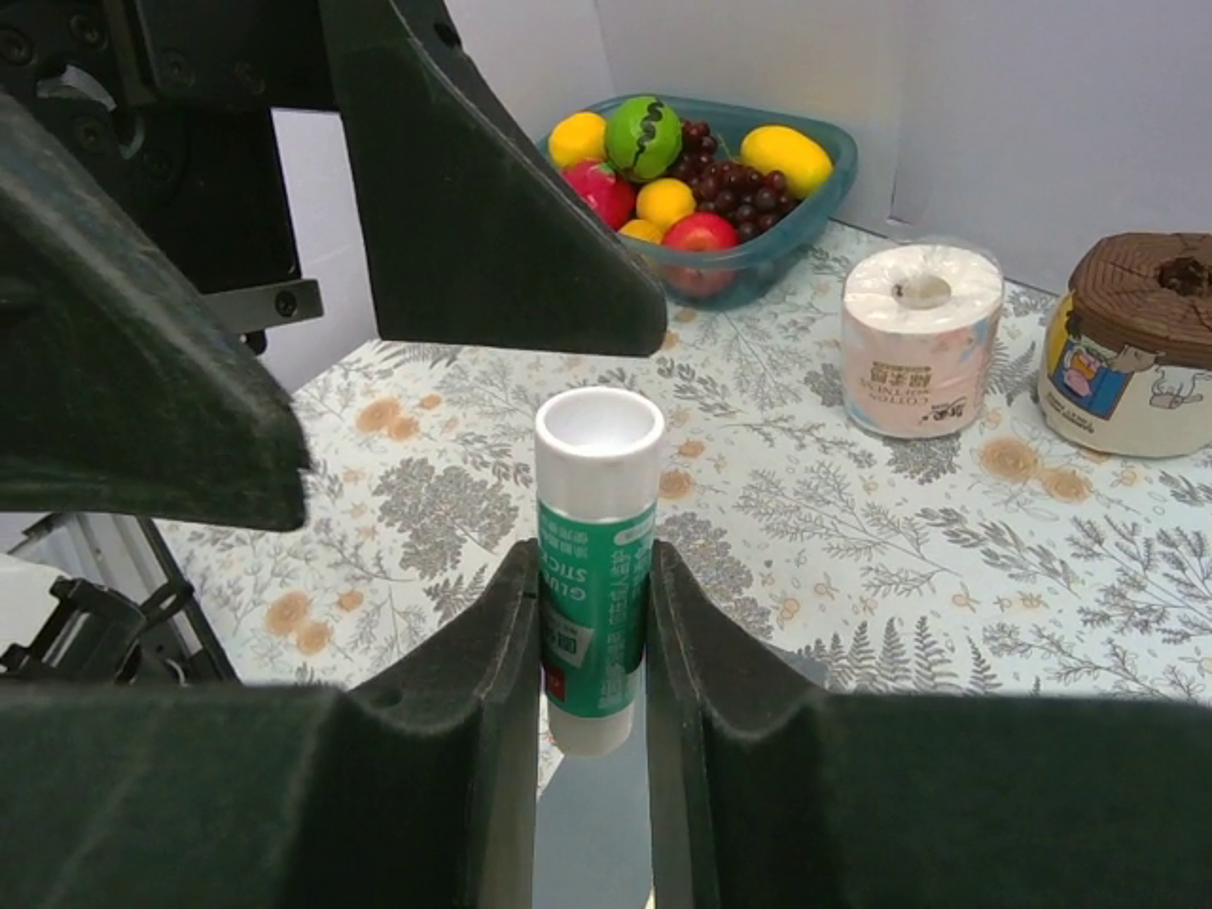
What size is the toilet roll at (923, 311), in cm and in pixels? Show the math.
Physical span ≈ 14.3 cm
Edge pixels: (923, 243), (923, 436)
Span in the image = 436 − 243 = 193 px
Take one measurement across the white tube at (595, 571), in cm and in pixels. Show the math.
Physical span ≈ 1.7 cm
Edge pixels: (542, 571), (648, 571)
Span in the image = 648 − 542 = 106 px
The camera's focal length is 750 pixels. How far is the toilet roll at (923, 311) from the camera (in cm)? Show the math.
Depth = focal length × physical span ÷ span in the image = 750 × 14.3 ÷ 193 = 55.6 cm
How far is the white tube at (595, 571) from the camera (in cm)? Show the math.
Depth = focal length × physical span ÷ span in the image = 750 × 1.7 ÷ 106 = 12.0 cm
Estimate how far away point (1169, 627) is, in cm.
44.5
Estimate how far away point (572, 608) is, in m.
0.11
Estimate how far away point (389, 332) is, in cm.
17.3
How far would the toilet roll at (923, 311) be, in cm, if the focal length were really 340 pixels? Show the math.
Depth = focal length × physical span ÷ span in the image = 340 × 14.3 ÷ 193 = 25.2 cm
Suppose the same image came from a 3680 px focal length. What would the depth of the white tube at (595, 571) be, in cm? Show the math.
Depth = focal length × physical span ÷ span in the image = 3680 × 1.7 ÷ 106 = 59.0 cm
